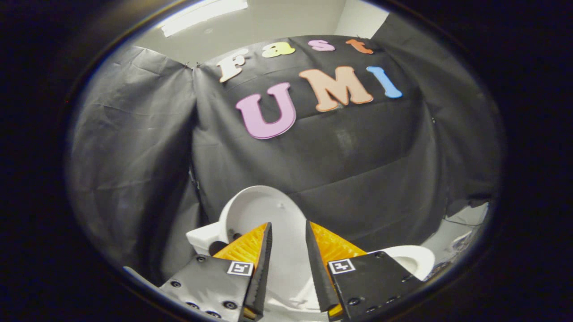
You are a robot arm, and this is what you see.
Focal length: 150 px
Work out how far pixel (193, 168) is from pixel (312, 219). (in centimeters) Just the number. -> 71.2
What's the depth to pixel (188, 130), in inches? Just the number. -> 26.8
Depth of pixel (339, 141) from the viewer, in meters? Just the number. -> 0.668
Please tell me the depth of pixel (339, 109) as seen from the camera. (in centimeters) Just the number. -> 65.7
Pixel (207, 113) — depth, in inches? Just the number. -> 29.1
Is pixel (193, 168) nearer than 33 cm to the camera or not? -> No
